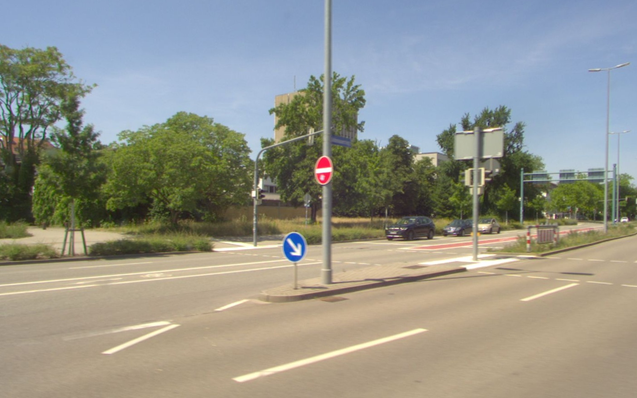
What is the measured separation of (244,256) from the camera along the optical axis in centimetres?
1928

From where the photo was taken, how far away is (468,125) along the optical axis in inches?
2966

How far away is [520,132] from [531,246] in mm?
61541

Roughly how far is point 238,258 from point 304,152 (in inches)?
938

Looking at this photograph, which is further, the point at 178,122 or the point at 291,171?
the point at 291,171

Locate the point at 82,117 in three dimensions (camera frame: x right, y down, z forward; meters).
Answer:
(-9.86, -3.25, 18.97)

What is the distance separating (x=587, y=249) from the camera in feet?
69.1

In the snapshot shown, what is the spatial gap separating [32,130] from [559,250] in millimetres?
44833

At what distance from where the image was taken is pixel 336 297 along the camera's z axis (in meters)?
8.79

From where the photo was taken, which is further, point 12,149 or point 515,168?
point 515,168

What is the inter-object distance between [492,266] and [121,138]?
77.0 ft

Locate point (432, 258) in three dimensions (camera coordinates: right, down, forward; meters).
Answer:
(4.54, 2.27, 17.52)

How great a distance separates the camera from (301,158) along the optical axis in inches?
1743

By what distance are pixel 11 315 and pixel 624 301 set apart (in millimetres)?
10755

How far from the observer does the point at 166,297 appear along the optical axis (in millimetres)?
8968

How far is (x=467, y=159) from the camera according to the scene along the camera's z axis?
1612 centimetres

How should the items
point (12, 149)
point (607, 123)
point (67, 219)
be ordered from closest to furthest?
1. point (607, 123)
2. point (67, 219)
3. point (12, 149)

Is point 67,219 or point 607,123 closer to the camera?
point 607,123

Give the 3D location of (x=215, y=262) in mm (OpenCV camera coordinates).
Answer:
(-3891, 2306, 16819)

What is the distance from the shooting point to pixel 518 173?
71.0 meters

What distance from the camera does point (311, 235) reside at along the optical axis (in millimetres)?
27536

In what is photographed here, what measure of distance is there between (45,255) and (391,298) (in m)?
15.9

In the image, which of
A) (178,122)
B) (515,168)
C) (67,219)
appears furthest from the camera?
(515,168)
